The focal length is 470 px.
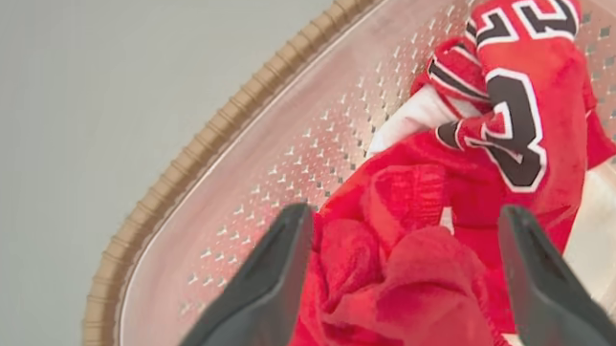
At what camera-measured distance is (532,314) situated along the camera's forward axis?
3.11 inches

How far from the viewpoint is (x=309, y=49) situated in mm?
199

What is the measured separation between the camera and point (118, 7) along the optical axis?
40.4cm

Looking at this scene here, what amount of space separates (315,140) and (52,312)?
0.25 meters

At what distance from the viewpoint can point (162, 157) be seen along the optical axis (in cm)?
37.2

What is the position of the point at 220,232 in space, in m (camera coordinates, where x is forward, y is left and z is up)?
(0.218, 0.038, -0.027)

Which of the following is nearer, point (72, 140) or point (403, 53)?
point (403, 53)

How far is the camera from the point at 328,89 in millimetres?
222

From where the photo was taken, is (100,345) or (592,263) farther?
(592,263)

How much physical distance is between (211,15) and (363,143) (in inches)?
7.18

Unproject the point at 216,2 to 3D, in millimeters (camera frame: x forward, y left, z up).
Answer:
(391, 70, 135)

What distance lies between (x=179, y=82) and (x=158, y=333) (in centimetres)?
23.7

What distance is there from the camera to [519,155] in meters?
0.22

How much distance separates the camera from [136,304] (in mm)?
181

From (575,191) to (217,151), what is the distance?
0.620 ft

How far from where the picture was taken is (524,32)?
7.85 inches

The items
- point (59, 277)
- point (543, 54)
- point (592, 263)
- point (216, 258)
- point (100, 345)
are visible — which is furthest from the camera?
point (59, 277)

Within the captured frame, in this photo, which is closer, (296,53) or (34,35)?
(296,53)

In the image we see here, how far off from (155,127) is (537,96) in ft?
0.93

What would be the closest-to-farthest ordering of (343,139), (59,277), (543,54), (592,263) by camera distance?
1. (543,54)
2. (343,139)
3. (592,263)
4. (59,277)

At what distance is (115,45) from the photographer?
1.305 ft

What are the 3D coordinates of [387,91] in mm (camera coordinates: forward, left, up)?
(264, -46, 47)

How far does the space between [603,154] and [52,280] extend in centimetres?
40.6
